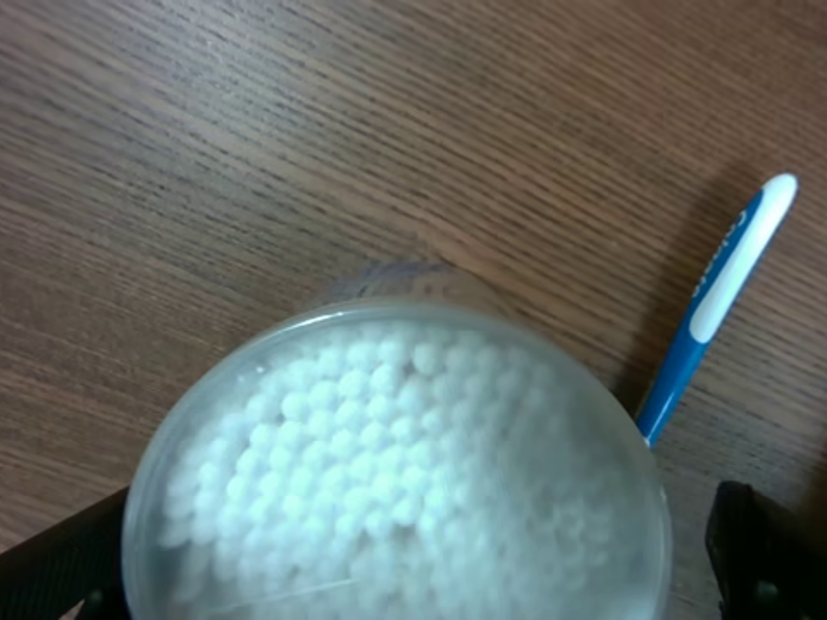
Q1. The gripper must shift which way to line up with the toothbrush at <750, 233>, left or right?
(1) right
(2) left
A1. 1

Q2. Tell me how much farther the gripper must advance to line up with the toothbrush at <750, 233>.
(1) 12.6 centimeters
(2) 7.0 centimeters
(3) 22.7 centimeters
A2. 2

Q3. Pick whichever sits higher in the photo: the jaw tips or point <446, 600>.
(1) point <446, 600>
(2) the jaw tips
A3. 2

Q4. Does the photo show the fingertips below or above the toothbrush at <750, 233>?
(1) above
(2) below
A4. 2

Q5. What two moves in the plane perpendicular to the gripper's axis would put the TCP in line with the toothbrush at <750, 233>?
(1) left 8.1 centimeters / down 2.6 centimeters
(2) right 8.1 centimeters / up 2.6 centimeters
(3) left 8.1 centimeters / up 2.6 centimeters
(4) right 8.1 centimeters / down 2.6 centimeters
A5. 2

